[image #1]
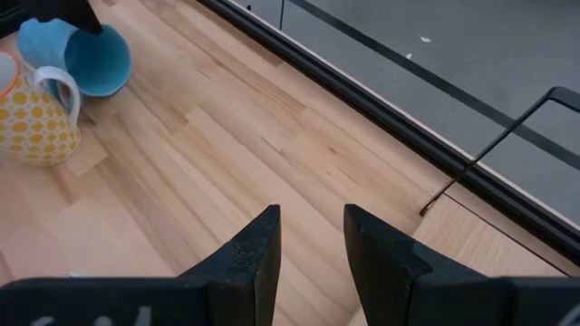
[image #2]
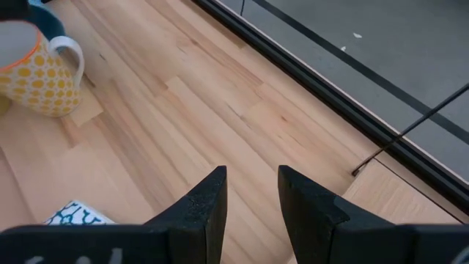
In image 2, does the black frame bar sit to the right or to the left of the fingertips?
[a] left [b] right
[b] right
